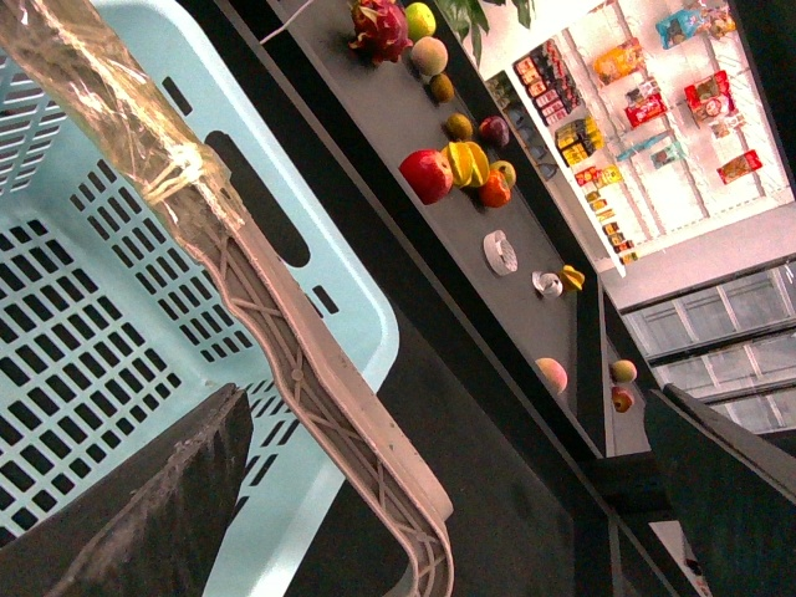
the basket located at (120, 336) sideways correction (m) ... left: 0.23
tool tip to the basket along axis (m) ... 0.25
